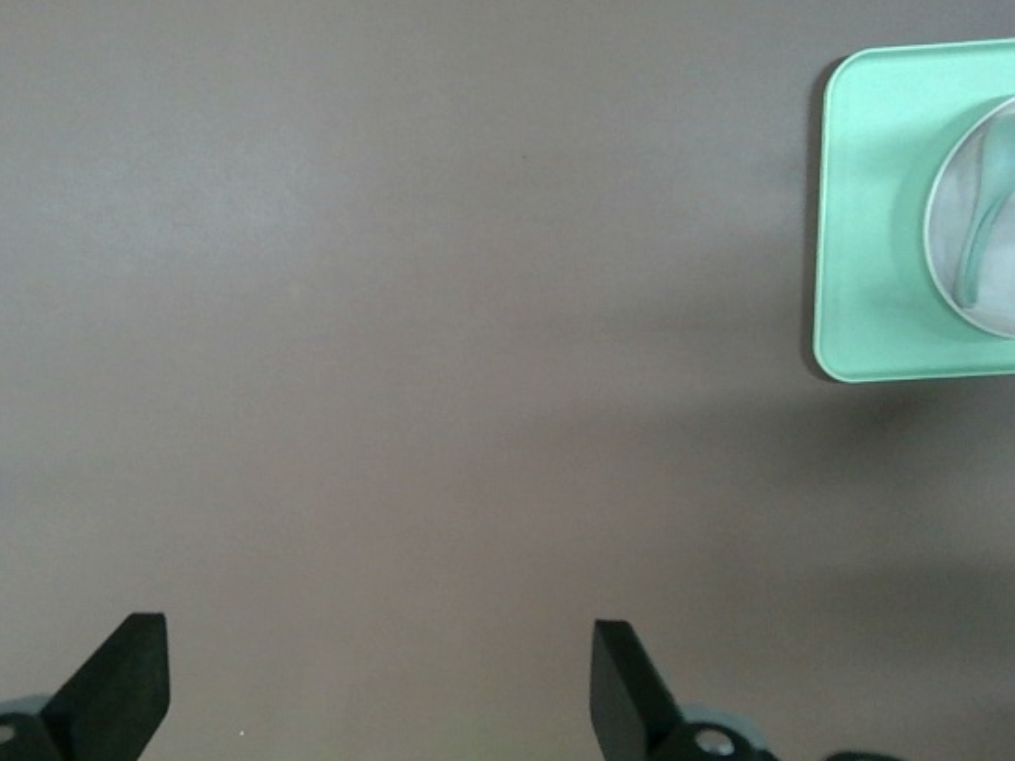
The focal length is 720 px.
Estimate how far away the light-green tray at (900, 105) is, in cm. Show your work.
Physical size ≈ 26.8 cm
Edges: (914, 47), (914, 378)
Size in pixels = 378 − 47 = 331 px
Depth = focal length × physical size / size in pixels = 720 × 26.8 / 331 = 58.3 cm
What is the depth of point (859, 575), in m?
0.65
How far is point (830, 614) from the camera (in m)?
0.66
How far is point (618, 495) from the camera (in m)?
0.64
